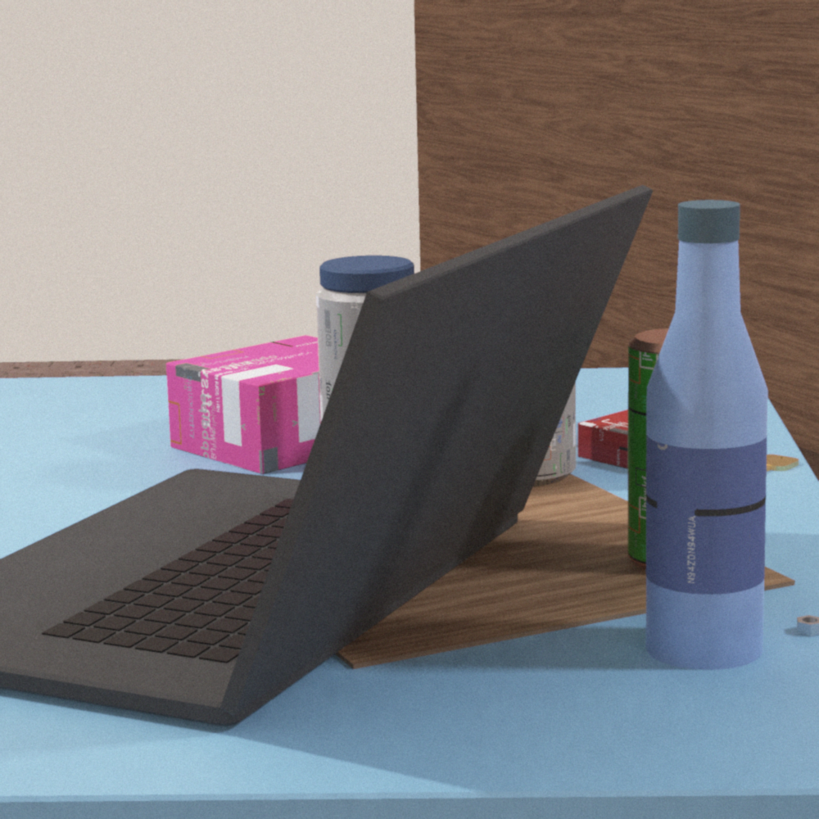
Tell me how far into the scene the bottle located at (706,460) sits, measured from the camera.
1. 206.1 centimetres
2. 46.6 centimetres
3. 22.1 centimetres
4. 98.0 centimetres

4

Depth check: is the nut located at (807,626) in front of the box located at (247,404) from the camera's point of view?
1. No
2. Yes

2

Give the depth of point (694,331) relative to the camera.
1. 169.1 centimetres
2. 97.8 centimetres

2

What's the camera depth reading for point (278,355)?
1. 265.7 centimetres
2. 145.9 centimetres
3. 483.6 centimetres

2

